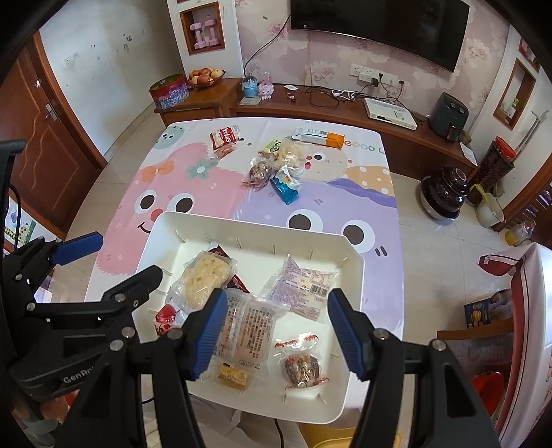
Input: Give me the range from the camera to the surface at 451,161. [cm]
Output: 98.3
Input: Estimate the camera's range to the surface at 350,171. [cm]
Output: 43.6
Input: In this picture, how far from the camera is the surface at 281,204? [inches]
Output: 15.9
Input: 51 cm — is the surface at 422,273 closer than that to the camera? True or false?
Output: false
